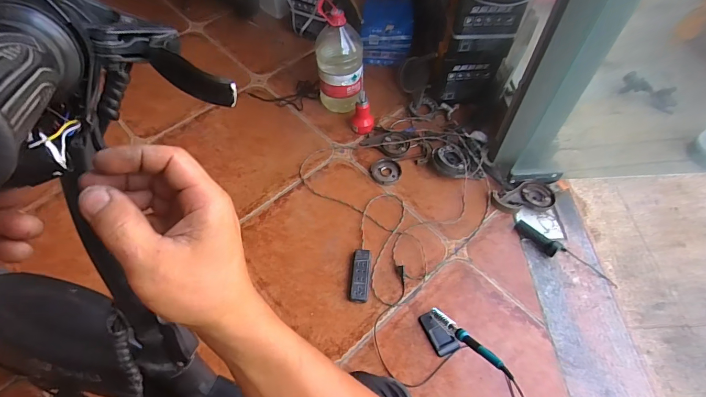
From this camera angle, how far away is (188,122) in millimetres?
1292

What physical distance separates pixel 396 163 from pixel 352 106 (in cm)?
25.0

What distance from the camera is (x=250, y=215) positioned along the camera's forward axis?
3.664 feet

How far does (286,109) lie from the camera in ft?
4.35

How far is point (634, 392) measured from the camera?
852 millimetres

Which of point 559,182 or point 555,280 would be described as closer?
point 555,280

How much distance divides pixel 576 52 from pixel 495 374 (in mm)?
715

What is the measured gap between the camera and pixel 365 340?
92.9 centimetres

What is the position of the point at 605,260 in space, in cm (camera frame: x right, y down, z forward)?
(73.8, 18.0, 110.8)

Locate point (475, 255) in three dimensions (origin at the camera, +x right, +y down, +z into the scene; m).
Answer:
(0.330, 0.155, 1.020)

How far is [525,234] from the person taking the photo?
3.403ft

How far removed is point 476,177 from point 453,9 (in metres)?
0.49

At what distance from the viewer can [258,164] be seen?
3.834ft

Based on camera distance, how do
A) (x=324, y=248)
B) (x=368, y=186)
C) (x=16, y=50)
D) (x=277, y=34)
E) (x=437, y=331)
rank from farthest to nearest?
(x=277, y=34) > (x=368, y=186) > (x=324, y=248) > (x=437, y=331) > (x=16, y=50)

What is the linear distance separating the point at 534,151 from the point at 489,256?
0.32 metres

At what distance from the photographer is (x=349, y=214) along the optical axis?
1.10m

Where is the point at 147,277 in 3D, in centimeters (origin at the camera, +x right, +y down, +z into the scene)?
(-10.8, 4.2, 20.0)

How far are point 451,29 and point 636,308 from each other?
3.112ft

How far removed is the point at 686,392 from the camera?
941 mm

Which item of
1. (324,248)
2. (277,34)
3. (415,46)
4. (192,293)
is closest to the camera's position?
(192,293)

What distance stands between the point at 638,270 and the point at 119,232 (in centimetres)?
126.4

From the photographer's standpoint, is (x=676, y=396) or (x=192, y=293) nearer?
(x=192, y=293)

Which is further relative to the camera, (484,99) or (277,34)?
(277,34)
